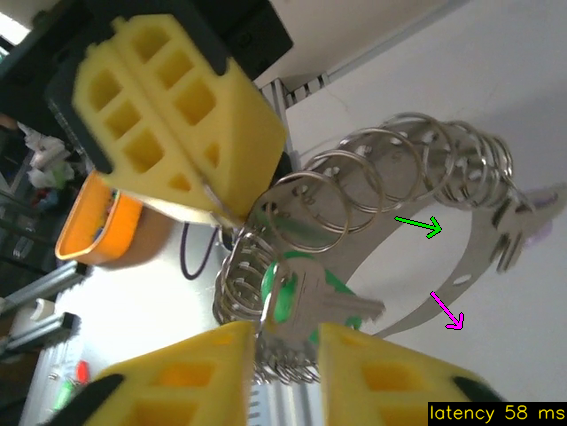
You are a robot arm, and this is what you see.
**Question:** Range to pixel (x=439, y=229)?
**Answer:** I'd say 373 millimeters.

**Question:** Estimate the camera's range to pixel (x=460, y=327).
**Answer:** Close to 318 millimeters.

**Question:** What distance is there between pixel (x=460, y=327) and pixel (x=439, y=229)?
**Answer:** Around 103 millimeters, point to point.

